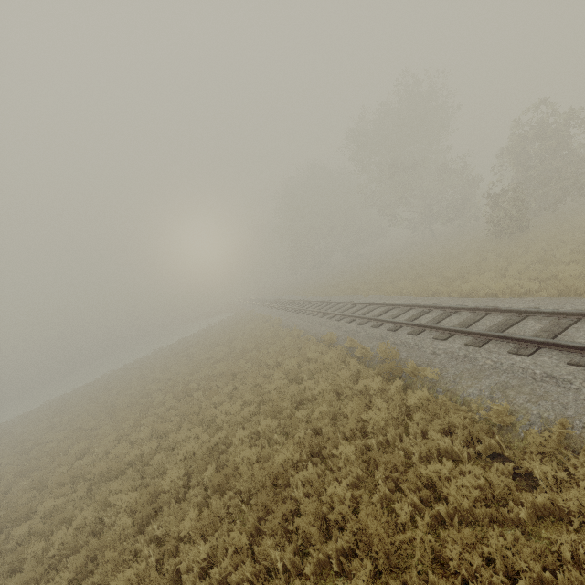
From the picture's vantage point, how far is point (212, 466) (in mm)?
7973

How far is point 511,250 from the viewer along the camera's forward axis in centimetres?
1627

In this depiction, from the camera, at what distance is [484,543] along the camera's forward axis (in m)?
3.86

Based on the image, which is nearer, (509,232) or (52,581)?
(52,581)

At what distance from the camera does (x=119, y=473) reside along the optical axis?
10039 mm

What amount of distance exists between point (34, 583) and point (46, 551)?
1.34m

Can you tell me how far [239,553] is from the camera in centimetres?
566

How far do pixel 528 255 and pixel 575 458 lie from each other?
43.4ft

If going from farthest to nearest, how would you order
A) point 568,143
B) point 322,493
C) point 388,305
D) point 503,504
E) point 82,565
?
point 568,143 > point 388,305 > point 82,565 > point 322,493 > point 503,504

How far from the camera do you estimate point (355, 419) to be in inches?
297

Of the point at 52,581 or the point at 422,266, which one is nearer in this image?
the point at 52,581

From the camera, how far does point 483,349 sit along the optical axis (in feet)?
25.3

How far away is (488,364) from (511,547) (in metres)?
4.10

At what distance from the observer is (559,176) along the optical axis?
18.8m

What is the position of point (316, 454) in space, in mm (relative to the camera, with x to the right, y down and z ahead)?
(600, 4017, 7242)

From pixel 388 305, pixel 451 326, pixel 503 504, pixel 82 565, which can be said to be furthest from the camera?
pixel 388 305

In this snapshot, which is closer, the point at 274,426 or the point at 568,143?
the point at 274,426

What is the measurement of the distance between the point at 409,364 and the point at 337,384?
2.85 m
